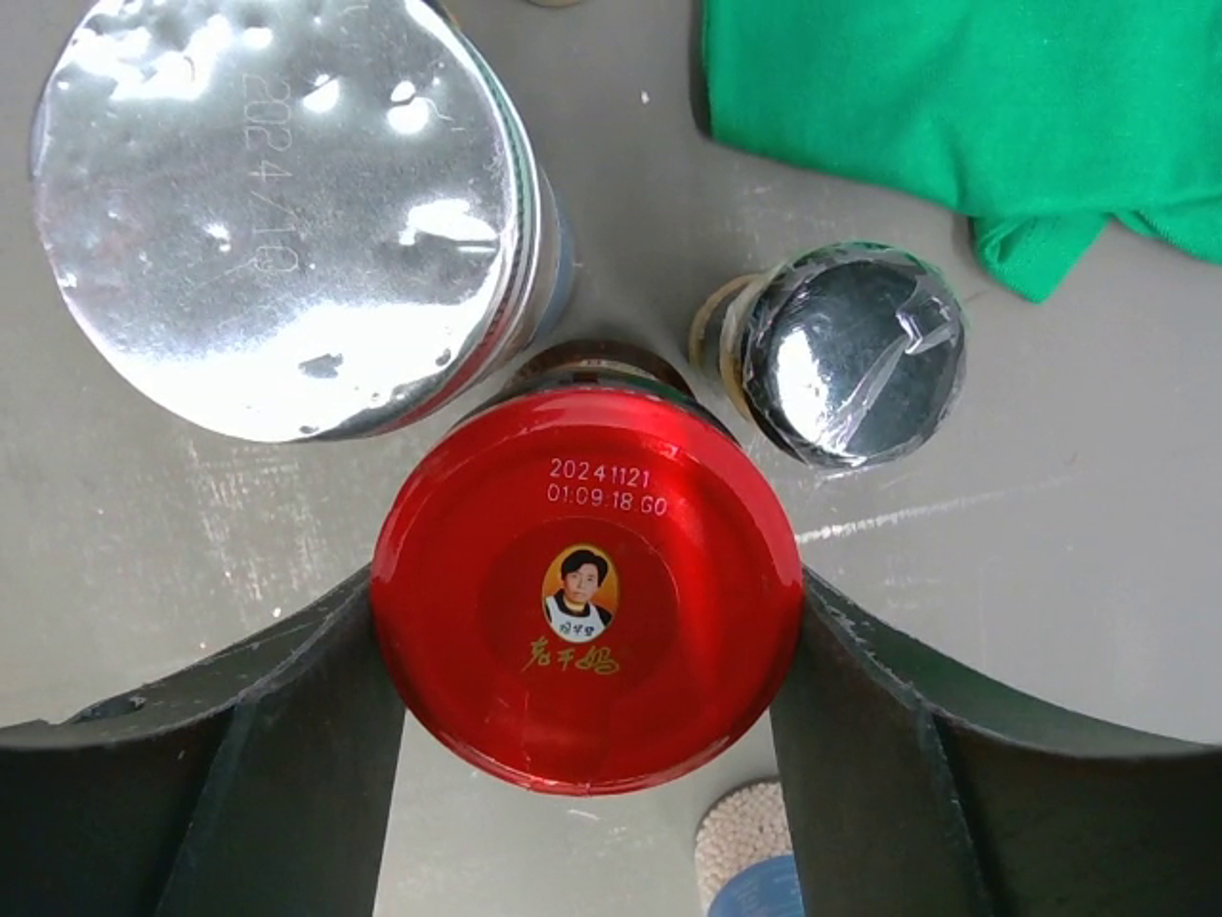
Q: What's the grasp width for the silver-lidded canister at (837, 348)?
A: about 0.040 m
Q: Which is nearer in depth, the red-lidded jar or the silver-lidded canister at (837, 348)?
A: the red-lidded jar
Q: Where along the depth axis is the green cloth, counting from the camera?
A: about 0.203 m
